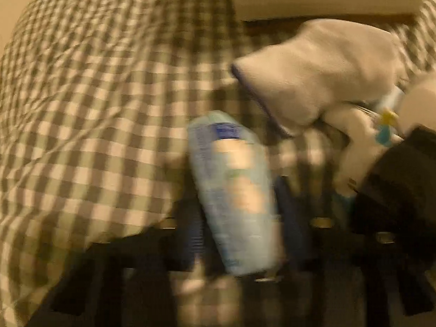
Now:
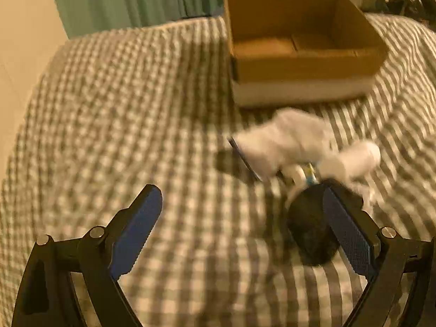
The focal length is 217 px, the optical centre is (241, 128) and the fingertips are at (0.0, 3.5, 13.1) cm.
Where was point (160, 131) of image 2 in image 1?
[127, 71]
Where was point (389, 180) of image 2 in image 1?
out of view
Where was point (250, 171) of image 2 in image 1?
[270, 121]
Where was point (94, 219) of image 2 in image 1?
[18, 228]
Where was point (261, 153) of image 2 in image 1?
[288, 86]
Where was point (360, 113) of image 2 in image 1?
[412, 38]
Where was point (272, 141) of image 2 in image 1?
[306, 62]
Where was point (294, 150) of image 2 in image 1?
[347, 78]
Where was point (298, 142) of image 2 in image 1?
[354, 62]
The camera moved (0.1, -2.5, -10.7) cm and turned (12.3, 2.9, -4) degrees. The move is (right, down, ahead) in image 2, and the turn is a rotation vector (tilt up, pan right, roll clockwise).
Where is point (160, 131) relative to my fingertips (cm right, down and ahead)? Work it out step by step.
Match in image 1: (127, 71)
Lens distortion: too large to triangulate
Estimated depth ≈ 27.1 cm
Right of the camera ≈ -10.6 cm
Down from the camera ≈ 0.4 cm
From the fingertips = (right, down, depth) - fingertips = (-10.6, 0.4, 27.1) - (0.0, 3.5, 13.1) = (-10.6, -3.1, 14.0) cm
Would the fingertips close on that exact spot? no
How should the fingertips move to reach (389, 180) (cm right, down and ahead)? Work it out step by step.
Match in image 1: out of view, so can't triangulate
Estimated depth ≈ 21.6 cm
Right of the camera ≈ 18.3 cm
Down from the camera ≈ 6.4 cm
From the fingertips = (right, down, depth) - fingertips = (18.3, 6.4, 21.6) - (0.0, 3.5, 13.1) = (18.3, 2.9, 8.5) cm
Would the fingertips close on that exact spot? no
